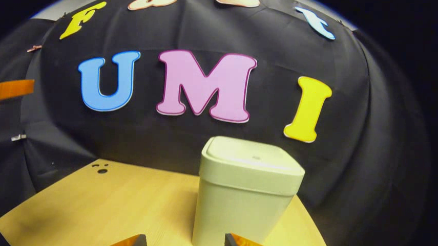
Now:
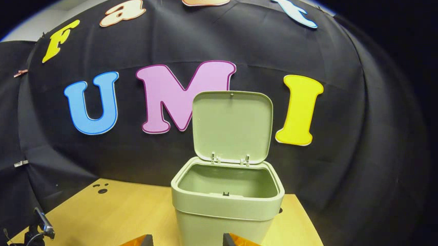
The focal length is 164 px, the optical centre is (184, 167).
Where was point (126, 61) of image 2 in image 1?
[150, 43]
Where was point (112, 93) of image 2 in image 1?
[130, 71]
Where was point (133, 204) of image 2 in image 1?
[135, 186]
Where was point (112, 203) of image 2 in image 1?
[112, 184]
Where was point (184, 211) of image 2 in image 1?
[212, 181]
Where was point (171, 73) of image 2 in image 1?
[194, 59]
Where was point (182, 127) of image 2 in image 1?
[197, 111]
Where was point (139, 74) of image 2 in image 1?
[161, 57]
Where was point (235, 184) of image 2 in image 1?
hidden
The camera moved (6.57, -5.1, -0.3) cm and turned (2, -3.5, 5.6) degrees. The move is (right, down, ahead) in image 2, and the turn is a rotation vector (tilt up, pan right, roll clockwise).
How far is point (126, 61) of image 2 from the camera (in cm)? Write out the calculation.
Match in image 1: (150, 43)
Lens distortion: too large to triangulate
Estimated depth ≈ 45.8 cm
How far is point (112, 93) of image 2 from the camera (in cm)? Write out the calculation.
Match in image 1: (130, 71)
Lens distortion: too large to triangulate
Estimated depth ≈ 53.2 cm
